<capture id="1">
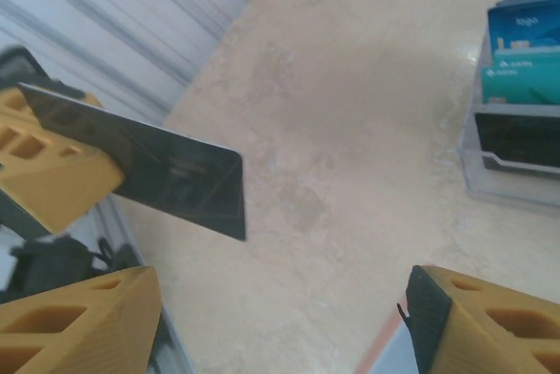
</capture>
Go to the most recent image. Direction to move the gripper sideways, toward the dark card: left.
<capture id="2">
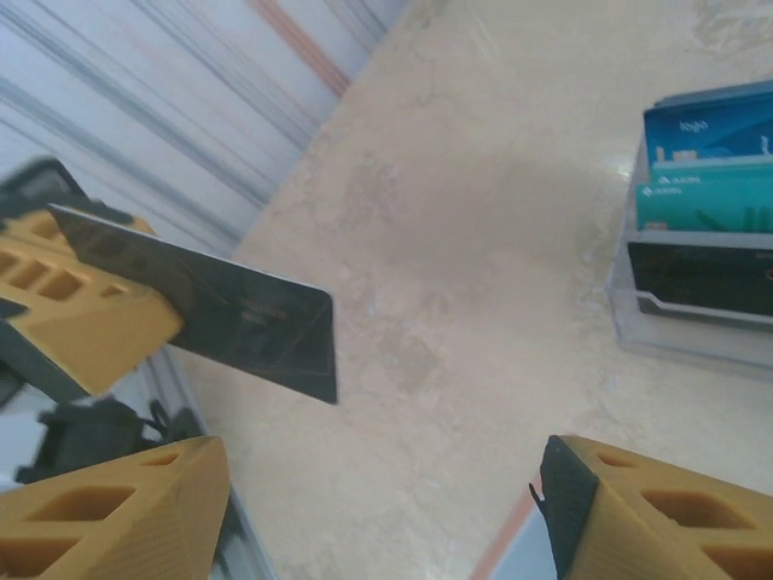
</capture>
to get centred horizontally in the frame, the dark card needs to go right.
